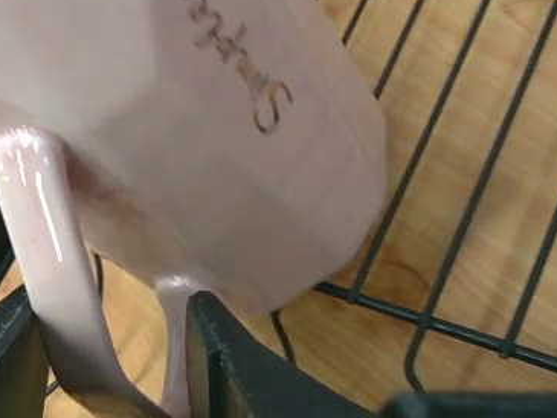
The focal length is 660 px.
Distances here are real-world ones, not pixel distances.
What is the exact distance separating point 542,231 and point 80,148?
123 millimetres

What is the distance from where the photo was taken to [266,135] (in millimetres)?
136

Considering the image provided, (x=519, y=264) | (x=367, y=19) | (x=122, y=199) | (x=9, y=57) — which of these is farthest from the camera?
(x=367, y=19)

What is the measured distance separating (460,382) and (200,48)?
10.7cm

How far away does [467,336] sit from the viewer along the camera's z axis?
17.6cm

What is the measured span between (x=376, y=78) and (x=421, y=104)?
0.065ft

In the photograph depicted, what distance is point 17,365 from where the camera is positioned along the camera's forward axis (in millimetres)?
106

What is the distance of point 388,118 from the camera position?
216 millimetres

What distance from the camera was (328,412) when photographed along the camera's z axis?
7.9 cm

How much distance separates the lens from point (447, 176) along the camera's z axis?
0.199 metres

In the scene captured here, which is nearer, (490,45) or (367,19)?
(490,45)

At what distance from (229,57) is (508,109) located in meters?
0.105

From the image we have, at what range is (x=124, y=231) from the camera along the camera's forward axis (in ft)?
0.432

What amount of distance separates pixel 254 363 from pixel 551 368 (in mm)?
97

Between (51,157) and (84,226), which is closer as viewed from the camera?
(51,157)

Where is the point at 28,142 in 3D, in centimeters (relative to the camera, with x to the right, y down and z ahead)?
(-4.3, -1.2, 10.8)

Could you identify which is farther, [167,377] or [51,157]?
[167,377]

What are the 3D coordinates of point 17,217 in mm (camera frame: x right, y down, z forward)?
(-46, 1, 110)

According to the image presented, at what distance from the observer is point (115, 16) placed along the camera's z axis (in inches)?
4.13

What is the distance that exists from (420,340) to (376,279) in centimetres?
2.1

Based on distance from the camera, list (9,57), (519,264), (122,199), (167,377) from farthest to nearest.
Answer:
(519,264), (167,377), (122,199), (9,57)

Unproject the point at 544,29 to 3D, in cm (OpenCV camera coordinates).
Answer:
(7.5, -5.2, 20.8)

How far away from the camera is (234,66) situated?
0.126 m
